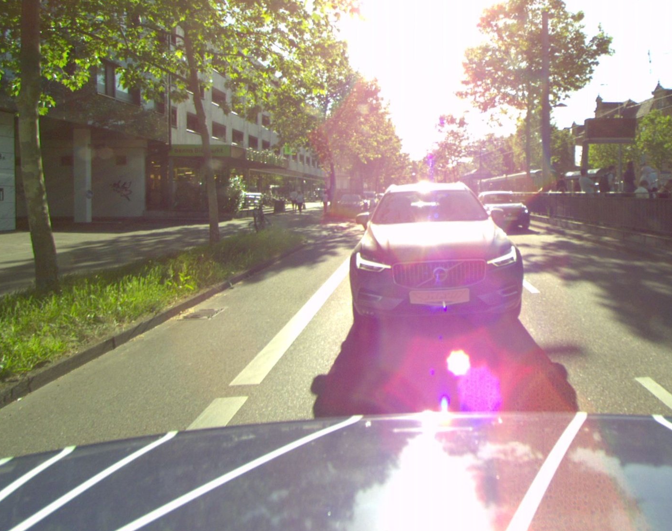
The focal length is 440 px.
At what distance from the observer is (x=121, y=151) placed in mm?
25853

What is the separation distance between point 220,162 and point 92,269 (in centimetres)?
2166

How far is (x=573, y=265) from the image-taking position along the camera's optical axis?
8297 mm

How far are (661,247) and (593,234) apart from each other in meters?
3.41

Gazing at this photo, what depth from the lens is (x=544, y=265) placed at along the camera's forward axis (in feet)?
28.2

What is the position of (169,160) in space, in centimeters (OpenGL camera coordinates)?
(-878, 592, -2619)

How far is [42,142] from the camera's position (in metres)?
26.3

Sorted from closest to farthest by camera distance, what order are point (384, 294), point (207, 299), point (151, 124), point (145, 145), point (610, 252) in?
1. point (384, 294)
2. point (207, 299)
3. point (610, 252)
4. point (151, 124)
5. point (145, 145)

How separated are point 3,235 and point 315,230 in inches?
406

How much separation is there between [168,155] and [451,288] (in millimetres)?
24693

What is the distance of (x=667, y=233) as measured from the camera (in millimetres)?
7865

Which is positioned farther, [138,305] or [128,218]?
[128,218]

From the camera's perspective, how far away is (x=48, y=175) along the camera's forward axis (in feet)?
87.6

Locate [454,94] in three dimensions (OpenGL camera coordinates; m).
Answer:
(6.03, 8.60, -20.43)

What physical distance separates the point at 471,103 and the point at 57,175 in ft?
73.8

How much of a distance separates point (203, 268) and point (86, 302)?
257cm

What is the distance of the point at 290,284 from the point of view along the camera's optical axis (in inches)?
346

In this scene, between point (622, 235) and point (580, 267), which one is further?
point (622, 235)

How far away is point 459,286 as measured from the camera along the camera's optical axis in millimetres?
4245

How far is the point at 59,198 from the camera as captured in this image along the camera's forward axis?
88.0ft

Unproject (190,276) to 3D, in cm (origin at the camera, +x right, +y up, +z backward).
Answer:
(-230, -12, -824)

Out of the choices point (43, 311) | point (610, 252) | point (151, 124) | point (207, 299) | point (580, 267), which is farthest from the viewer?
point (151, 124)

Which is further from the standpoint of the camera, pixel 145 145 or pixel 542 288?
pixel 145 145
